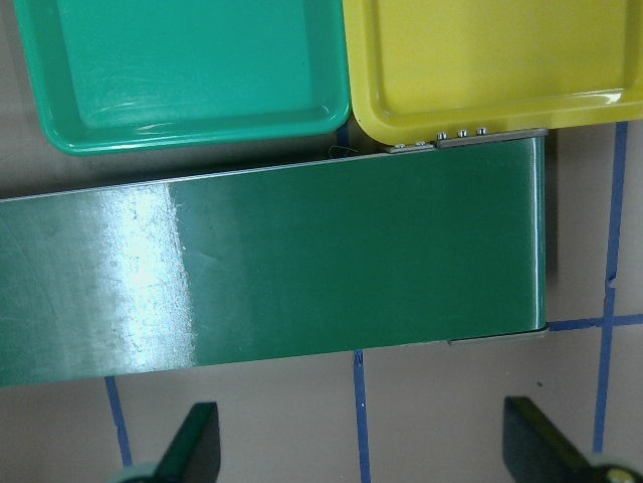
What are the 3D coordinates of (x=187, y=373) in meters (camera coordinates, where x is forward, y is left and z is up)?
(0.457, 0.133, -0.129)

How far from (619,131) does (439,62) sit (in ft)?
0.545

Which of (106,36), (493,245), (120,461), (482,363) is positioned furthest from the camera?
(120,461)

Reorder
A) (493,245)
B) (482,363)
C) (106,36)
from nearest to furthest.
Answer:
(493,245) → (106,36) → (482,363)

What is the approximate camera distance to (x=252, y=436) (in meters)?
0.475

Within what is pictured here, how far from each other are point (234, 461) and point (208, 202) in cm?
29.1

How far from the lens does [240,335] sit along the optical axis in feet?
1.215

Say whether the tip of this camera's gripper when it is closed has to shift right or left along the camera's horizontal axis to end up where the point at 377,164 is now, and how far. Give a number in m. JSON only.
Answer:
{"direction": "right", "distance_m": 0.027}

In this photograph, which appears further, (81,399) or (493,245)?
(81,399)

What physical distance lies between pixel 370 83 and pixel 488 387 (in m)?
0.311

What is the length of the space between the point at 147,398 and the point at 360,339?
239mm

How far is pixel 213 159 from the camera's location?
406 millimetres

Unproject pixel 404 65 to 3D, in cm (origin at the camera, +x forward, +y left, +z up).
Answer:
(38.4, -6.6, 14.4)

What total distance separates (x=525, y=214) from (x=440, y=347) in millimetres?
164

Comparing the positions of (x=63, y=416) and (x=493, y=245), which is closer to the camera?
(x=493, y=245)

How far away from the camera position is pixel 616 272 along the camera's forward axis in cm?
42.9

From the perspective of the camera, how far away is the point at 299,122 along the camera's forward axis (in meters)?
0.375

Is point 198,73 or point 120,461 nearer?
point 198,73

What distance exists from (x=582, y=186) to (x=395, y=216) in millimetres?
186

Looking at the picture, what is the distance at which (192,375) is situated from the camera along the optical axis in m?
0.458

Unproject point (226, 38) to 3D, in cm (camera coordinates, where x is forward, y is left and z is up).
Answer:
(37.9, 7.9, 16.4)

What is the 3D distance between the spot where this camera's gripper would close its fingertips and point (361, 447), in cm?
35.3

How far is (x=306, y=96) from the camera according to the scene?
390 millimetres

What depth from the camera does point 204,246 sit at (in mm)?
354

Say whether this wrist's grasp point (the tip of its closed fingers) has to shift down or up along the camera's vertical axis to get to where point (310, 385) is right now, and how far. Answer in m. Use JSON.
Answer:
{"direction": "down", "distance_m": 0.084}

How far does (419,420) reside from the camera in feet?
1.540

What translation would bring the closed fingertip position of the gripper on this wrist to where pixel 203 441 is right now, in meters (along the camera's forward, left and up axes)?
(-0.032, 0.045, 0.003)
